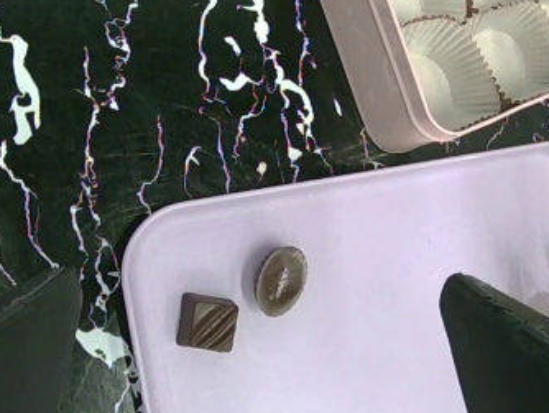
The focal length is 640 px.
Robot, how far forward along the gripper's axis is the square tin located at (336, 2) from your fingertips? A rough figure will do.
~23 cm
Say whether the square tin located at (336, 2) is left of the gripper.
no
